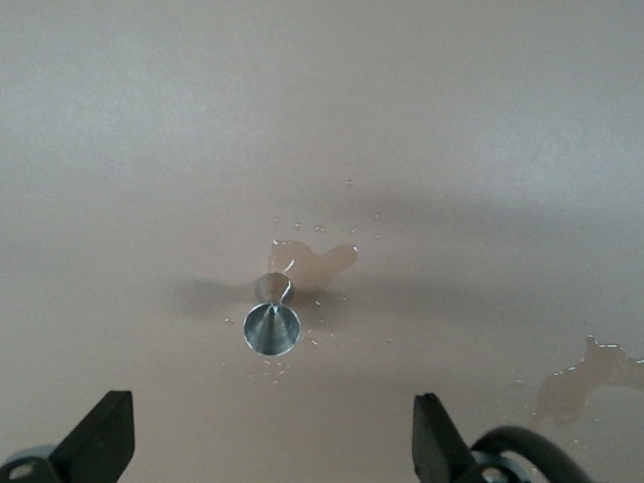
> distance from camera to the surface at (588, 116)?
20.0 inches
> distance from camera to the surface at (359, 57)?
18.9 inches
> distance from camera to the surface at (255, 52)?
18.5 inches
> distance from camera to the surface at (103, 417)?
5.2 inches
> distance from camera to the surface at (600, 386)?
22.2 inches
> distance from camera to the surface at (444, 261)?
20.6 inches
> Distance of the surface at (128, 219) from the lens?
19.3 inches
> Distance between the surface at (444, 261) and the surface at (255, 52) please
11.6 inches
